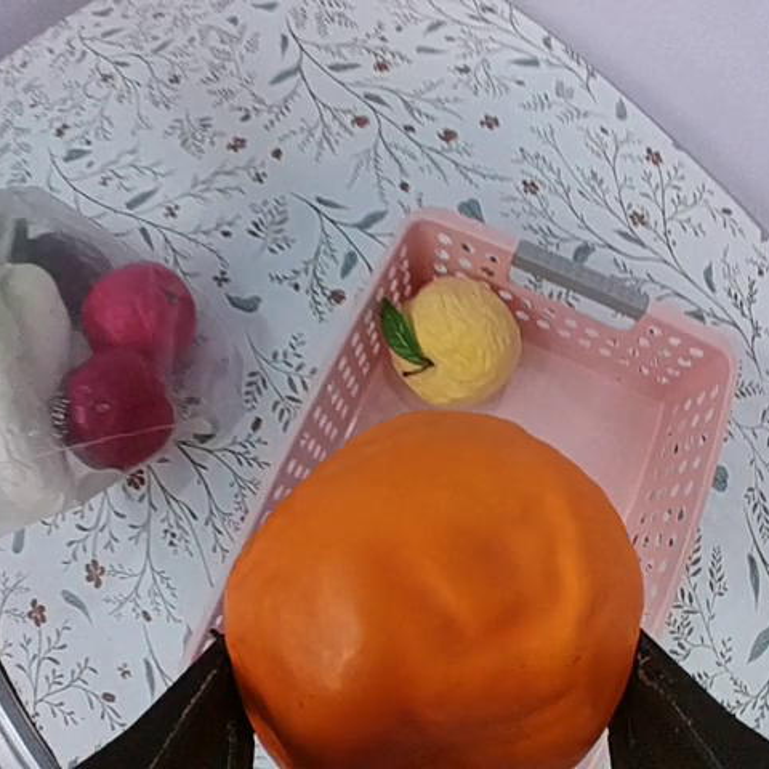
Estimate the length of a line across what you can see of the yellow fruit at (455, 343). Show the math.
Real size ≈ 6.9 cm
Edges: (411, 388), (499, 300)
Size in pixels = √((499 - 411)² + (388 - 300)²) = 124 px
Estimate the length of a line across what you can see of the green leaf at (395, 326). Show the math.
Real size ≈ 4.0 cm
Edges: (382, 303), (416, 364)
Size in pixels = √((416 - 382)² + (364 - 303)²) = 70 px
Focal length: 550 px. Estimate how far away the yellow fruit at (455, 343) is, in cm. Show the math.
Distance = focal length · real size / size in pixels = 550 · 6.9 / 124 = 30.6 cm
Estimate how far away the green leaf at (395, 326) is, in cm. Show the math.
Distance = focal length · real size / size in pixels = 550 · 4.0 / 70 = 31.4 cm
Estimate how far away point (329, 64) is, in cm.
44.0
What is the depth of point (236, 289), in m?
0.370
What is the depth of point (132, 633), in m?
0.298
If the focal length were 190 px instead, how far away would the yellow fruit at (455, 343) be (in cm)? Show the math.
Distance = focal length · real size / size in pixels = 190 · 6.9 / 124 = 10.6 cm
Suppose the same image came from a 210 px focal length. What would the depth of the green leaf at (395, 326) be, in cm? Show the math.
Distance = focal length · real size / size in pixels = 210 · 4.0 / 70 = 12.0 cm
